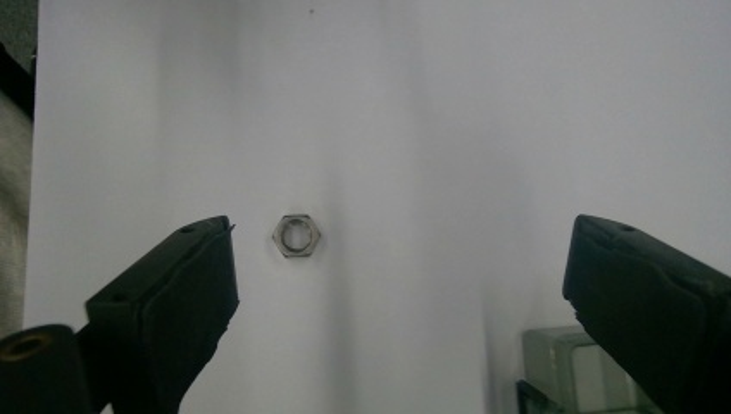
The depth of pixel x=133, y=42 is 19.1 centimetres.
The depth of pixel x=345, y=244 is 19.5 centimetres.
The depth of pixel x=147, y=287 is 6.2 centimetres.
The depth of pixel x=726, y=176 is 22.9 centimetres.
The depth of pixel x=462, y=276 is 20.1 centimetres.
